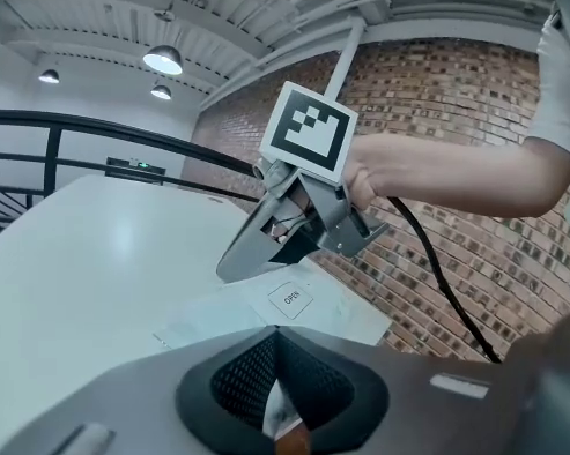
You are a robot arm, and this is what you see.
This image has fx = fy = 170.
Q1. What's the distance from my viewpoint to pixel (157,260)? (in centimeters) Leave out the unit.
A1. 21.4

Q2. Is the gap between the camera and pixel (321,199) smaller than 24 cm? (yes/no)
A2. yes

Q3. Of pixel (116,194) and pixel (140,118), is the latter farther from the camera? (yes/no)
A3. yes

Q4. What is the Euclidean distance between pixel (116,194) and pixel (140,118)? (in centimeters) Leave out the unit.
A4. 573.5

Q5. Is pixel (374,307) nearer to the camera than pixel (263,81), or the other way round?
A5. pixel (374,307)

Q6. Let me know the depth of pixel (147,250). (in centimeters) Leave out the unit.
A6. 22.3

